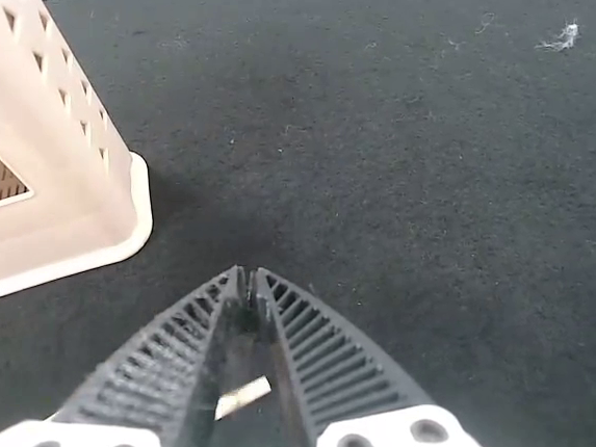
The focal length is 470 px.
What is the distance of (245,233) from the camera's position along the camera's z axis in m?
0.220

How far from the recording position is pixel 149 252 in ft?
0.732

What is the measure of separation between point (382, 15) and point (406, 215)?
14.8 cm

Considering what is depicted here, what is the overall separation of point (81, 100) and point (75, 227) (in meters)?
0.054

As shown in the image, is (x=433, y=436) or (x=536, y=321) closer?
(x=433, y=436)

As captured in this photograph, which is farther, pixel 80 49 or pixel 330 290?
pixel 80 49

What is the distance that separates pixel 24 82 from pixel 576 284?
20.9 centimetres

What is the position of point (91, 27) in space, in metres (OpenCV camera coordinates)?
(-0.153, -0.145, 0.344)

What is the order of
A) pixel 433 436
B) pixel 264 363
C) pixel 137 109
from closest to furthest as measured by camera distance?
pixel 433 436 < pixel 264 363 < pixel 137 109

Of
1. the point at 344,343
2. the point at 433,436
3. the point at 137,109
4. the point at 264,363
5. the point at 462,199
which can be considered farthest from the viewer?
the point at 137,109

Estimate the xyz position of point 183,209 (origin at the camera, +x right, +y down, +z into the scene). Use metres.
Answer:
(-0.057, -0.007, 0.234)

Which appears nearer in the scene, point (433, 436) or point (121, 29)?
point (433, 436)

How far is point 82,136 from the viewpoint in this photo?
0.182 metres

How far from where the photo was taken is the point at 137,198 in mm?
232

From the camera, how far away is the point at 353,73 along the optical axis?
0.267 metres

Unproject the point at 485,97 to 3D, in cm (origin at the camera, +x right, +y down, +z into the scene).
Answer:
(9.4, -6.4, 24.1)

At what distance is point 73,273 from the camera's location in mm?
222

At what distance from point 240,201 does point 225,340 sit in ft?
0.397

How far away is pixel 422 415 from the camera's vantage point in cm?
8.3

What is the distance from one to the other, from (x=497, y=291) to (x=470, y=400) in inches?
1.71

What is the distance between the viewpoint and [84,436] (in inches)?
3.06

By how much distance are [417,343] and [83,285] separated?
0.495 feet

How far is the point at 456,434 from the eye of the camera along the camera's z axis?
8.1cm
